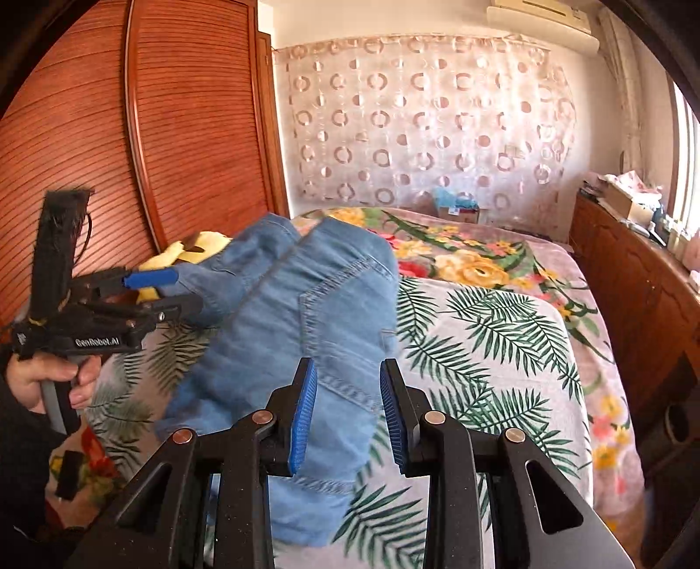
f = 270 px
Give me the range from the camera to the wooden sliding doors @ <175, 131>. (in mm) Around 636 millimetres.
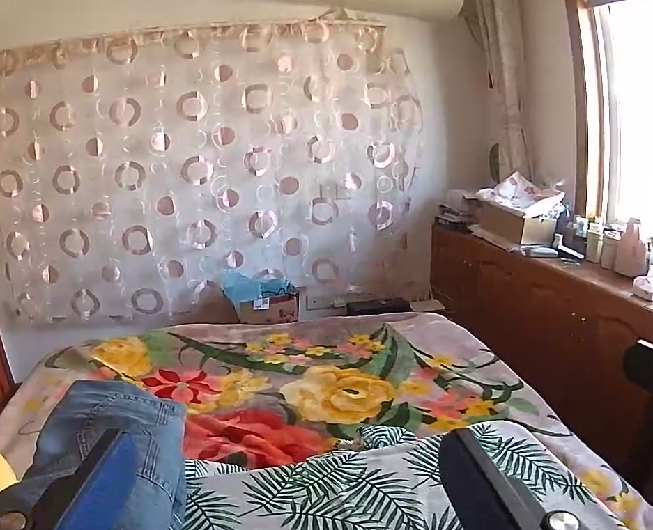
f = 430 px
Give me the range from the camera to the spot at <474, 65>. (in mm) Around 2079 millimetres.
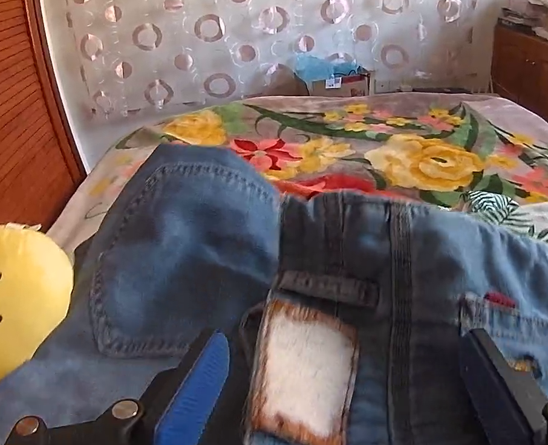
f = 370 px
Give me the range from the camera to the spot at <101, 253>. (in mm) Around 216 millimetres.
